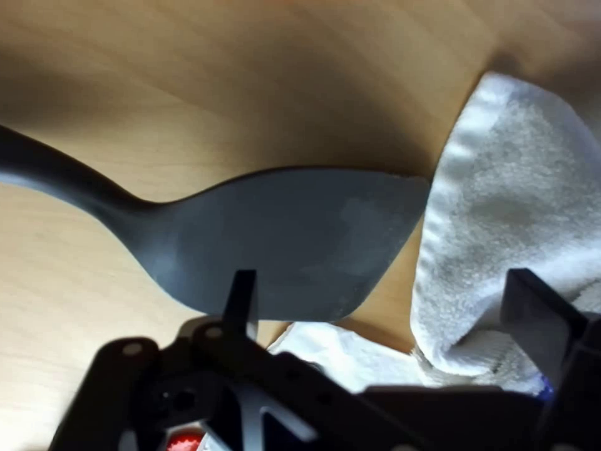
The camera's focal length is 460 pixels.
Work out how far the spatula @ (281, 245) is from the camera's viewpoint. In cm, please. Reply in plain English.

I'd say 19.2 cm.

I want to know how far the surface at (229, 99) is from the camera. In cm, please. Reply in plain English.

18.1 cm.

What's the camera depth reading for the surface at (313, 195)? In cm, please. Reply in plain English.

18.1 cm or so.

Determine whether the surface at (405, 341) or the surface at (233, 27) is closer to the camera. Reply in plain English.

The surface at (233, 27) is closer to the camera.

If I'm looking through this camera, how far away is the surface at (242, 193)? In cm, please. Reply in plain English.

16.4 cm or so.

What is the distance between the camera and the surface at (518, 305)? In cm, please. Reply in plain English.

Its depth is about 15.2 cm.

